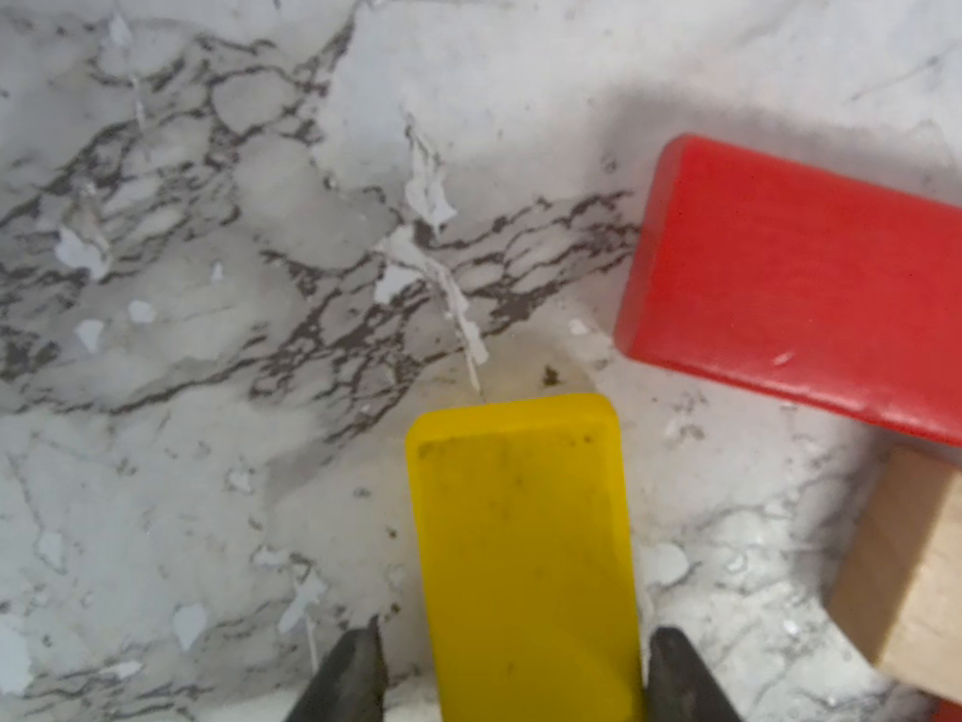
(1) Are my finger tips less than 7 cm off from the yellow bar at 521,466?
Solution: Yes
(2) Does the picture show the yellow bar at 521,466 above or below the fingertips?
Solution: Above
